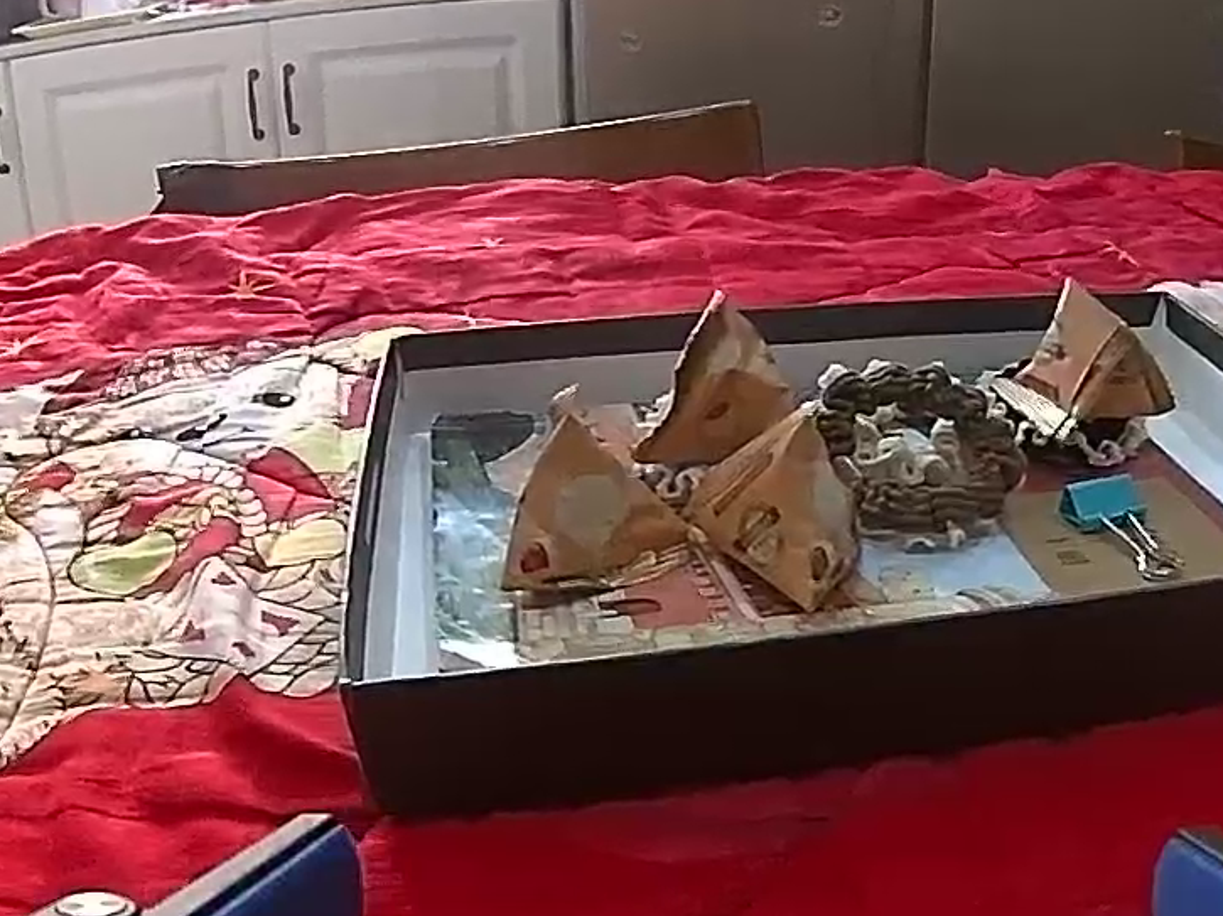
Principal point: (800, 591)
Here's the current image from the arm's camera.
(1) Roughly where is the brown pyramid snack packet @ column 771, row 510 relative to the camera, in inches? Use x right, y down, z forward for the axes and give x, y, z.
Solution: (0.0, -0.2, 14.1)
